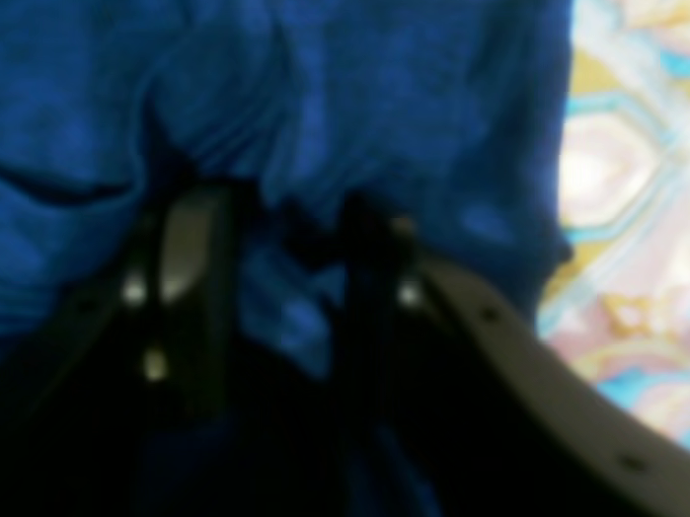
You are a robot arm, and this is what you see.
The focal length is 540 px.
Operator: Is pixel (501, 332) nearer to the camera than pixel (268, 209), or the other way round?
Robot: pixel (501, 332)
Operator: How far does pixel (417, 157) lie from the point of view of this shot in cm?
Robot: 11.2
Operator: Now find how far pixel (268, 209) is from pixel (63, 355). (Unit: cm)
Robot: 5.3
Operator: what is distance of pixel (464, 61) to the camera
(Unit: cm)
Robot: 11.0
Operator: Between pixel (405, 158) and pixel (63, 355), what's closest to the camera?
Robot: pixel (63, 355)
